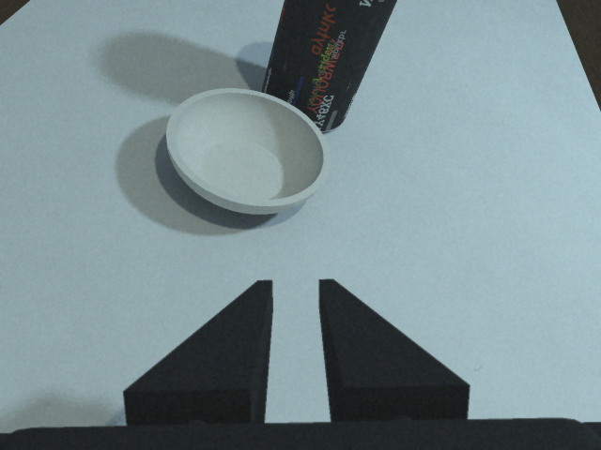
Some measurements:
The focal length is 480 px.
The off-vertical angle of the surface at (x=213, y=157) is 90 deg.
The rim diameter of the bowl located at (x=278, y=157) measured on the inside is 0.088 metres.
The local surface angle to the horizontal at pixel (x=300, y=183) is 43 deg.
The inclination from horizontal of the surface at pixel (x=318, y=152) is 74 deg.
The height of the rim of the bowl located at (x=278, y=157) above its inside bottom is 0.024 metres.
